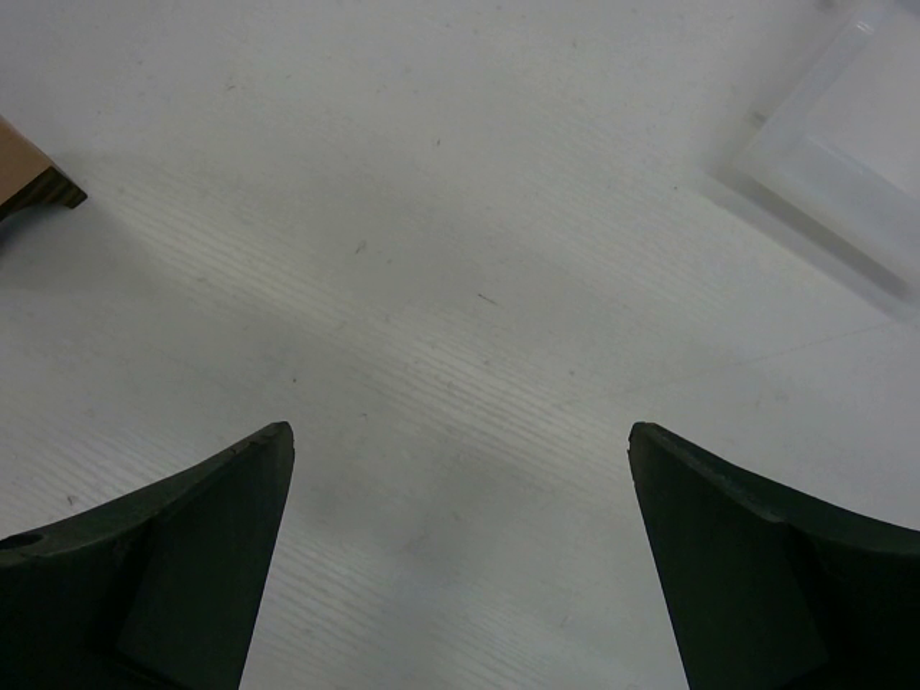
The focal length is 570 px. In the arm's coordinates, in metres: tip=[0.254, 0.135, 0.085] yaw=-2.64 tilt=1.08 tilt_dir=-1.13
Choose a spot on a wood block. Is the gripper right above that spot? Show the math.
Wood block: pixel (33, 180)
Spot straight below the gripper: (445, 439)
Error right in the image: about -0.165 m
Error up in the image: about 0.098 m
Image right, in the arm's axes = (cos(yaw), sin(yaw)) = (cos(-2.64), sin(-2.64)) = (-0.877, -0.481)
Image up, in the arm's axes = (-sin(yaw), cos(yaw)) = (0.481, -0.877)
Move = error right * image right + error up * image up = -0.165 * (-0.877, -0.481) + 0.098 * (0.481, -0.877) = (0.192, -0.007) m
Goal = tip + move = (0.254, 0.135) + (0.192, -0.007) = (0.446, 0.128) m
Distance to move = sqrt(0.192^2 + (-0.007)^2) = 0.192 m
Lined up (within 0.02 m)? 0.192 >= 0.02, so no
